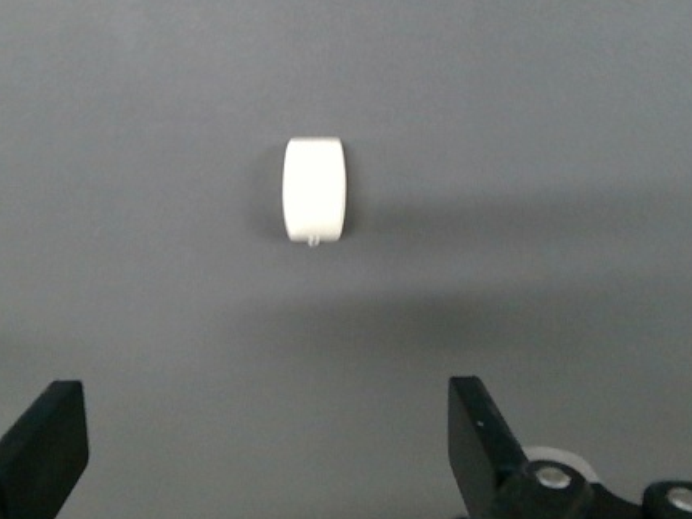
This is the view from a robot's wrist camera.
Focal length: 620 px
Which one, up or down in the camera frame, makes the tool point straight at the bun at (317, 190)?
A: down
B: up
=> B: up
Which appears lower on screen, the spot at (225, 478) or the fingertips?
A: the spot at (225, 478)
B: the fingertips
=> A: the spot at (225, 478)
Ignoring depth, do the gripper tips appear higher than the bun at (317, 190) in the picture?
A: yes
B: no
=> B: no
